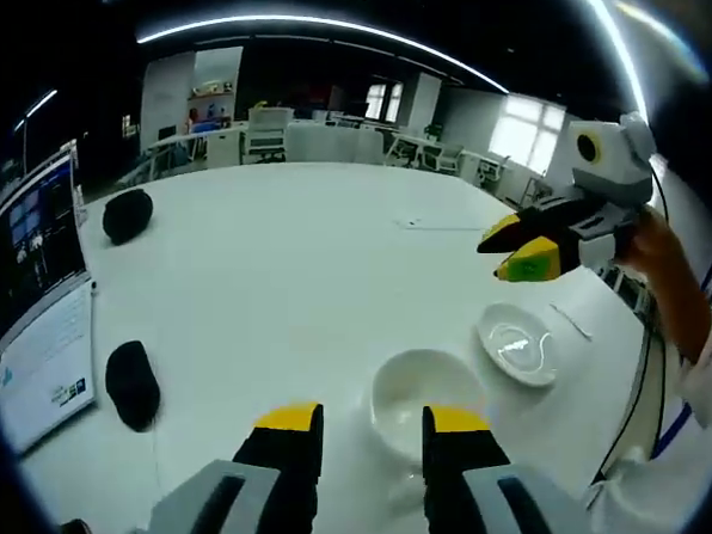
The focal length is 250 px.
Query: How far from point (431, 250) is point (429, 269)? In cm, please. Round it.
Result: Roughly 7 cm
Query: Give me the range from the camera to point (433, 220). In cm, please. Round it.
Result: Roughly 61 cm
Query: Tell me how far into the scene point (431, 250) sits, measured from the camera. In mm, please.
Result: Roughly 476 mm
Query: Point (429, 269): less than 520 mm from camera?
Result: Yes
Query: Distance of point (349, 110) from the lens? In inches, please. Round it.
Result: Roughly 120 in
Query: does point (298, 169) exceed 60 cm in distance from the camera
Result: Yes
